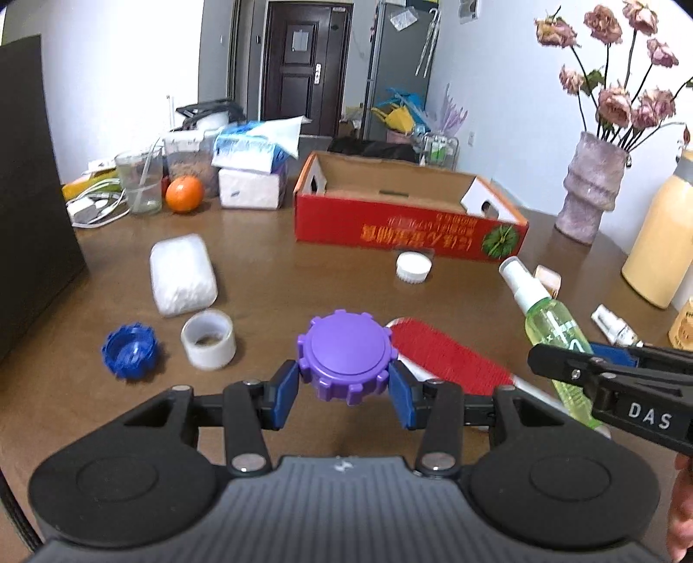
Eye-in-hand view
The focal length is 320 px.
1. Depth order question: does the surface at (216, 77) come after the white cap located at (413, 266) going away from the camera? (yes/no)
Yes.
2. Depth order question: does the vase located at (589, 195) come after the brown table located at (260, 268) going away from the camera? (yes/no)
Yes.
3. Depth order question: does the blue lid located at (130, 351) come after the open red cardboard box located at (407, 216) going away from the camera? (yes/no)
No.
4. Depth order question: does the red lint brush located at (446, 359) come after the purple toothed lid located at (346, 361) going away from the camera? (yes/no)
Yes.
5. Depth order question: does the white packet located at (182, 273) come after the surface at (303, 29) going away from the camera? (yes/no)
No.
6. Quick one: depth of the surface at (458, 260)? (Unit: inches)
About 17.2 in.
